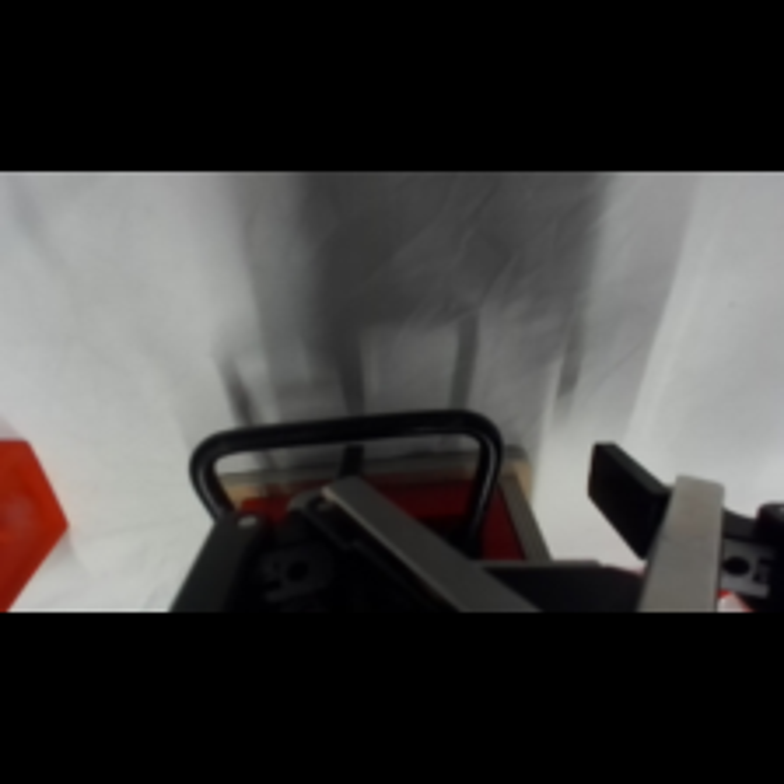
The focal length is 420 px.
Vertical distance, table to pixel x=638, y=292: 0 cm
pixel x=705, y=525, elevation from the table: 10 cm
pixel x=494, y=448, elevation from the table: 5 cm
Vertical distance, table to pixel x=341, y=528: 9 cm
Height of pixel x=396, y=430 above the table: 5 cm
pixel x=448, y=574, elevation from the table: 11 cm
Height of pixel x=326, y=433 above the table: 5 cm
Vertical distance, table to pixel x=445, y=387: 0 cm
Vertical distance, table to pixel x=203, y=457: 5 cm
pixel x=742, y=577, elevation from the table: 10 cm
